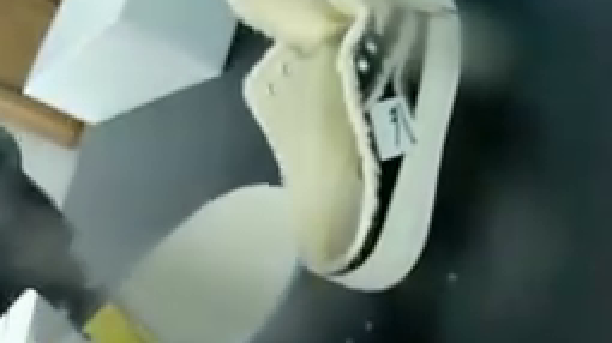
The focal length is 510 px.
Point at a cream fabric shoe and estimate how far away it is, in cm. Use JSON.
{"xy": [358, 111], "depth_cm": 27.2}
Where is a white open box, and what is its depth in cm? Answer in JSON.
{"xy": [142, 3], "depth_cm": 50.6}
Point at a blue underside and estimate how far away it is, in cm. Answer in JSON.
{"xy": [205, 272], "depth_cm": 30.3}
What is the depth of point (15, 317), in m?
1.296
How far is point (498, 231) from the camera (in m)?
0.272
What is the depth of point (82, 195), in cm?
78.8
